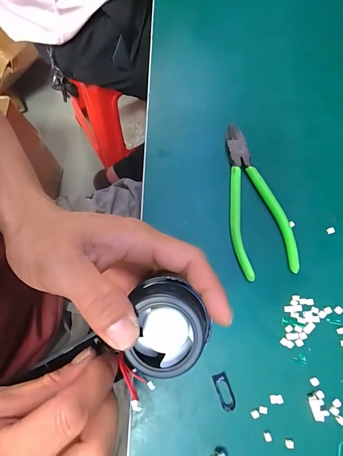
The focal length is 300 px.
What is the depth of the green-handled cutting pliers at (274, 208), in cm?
29.1
